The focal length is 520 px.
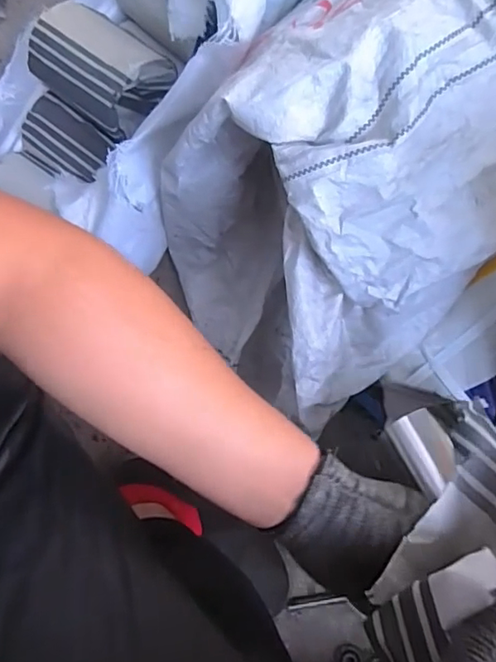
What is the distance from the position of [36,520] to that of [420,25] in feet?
1.559

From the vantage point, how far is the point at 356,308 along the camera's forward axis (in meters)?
0.562

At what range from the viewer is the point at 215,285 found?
2.461 ft

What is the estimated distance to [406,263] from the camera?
18.96 inches

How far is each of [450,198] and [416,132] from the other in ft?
0.244

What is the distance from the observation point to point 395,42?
1.339 ft

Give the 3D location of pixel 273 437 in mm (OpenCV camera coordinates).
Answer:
(17, 62, 355)

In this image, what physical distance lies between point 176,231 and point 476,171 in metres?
0.397

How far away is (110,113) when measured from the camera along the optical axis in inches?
25.28

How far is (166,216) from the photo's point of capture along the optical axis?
0.683 metres

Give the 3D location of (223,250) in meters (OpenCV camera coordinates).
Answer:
(-0.035, -0.131, 0.752)

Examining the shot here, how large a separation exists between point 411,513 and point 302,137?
30.7 centimetres

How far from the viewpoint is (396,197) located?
0.441 metres

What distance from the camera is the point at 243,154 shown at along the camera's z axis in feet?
1.929

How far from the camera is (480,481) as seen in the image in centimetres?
34.8

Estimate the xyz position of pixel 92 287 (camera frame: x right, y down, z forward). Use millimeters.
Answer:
(-97, -34, 327)
